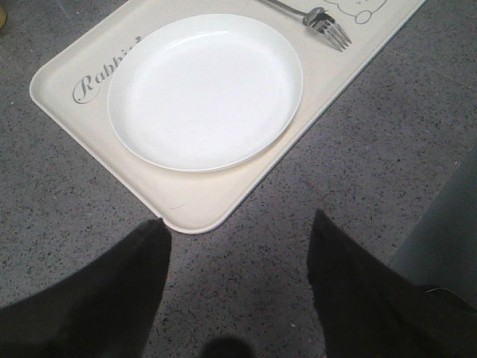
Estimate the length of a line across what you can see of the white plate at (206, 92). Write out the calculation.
Actual size ≈ 18.4 cm
Edges: (109, 92), (301, 92)
Size in pixels = 301 − 109 = 192 px
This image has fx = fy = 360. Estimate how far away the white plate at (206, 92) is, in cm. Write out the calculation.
Distance from the camera = focal length × actual size / size in pixels = 360 × 18.4 / 192 = 34.5 cm
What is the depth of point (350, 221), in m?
0.287
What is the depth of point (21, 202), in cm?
33.1
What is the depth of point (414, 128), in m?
0.318
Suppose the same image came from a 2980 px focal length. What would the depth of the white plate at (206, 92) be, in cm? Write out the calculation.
Distance from the camera = focal length × actual size / size in pixels = 2980 × 18.4 / 192 = 285.6 cm
